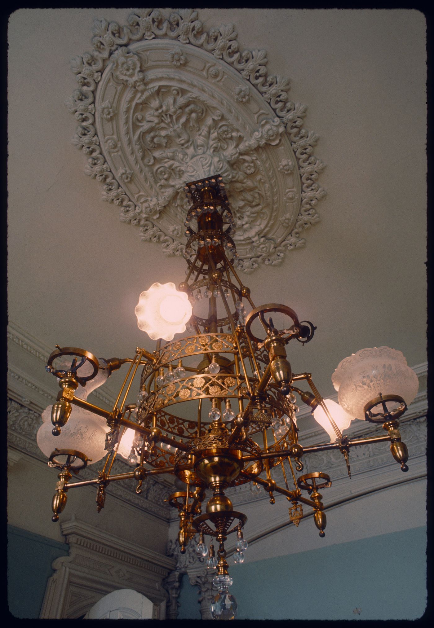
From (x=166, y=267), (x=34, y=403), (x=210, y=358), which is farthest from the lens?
(x=34, y=403)

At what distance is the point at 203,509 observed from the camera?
4512 mm

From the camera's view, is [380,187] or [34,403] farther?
[34,403]

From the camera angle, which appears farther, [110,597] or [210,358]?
[110,597]

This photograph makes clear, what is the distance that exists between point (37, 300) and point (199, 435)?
5.62ft

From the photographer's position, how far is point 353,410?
146 cm

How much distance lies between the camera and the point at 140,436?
156 centimetres

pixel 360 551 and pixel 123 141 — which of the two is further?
pixel 360 551

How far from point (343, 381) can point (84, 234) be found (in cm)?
176

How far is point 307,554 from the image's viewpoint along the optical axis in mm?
3688

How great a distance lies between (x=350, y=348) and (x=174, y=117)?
82.5 inches

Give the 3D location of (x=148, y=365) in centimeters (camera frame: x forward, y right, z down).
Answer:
(172, -28, 21)

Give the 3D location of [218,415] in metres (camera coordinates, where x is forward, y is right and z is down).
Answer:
(1.41, 0.00, 0.34)

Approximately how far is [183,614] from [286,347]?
9.14ft

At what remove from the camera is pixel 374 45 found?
1.91 metres

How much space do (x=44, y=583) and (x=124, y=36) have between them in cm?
344

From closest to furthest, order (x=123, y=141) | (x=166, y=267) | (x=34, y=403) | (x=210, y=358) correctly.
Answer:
(x=210, y=358), (x=123, y=141), (x=166, y=267), (x=34, y=403)

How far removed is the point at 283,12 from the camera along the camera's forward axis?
183 centimetres

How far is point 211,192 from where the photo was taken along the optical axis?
2.27 metres

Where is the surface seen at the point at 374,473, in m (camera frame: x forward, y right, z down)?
(3.78, 1.40, 1.41)

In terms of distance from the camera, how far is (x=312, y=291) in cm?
287

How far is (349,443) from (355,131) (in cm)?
156

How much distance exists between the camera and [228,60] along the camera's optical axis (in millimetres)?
1950
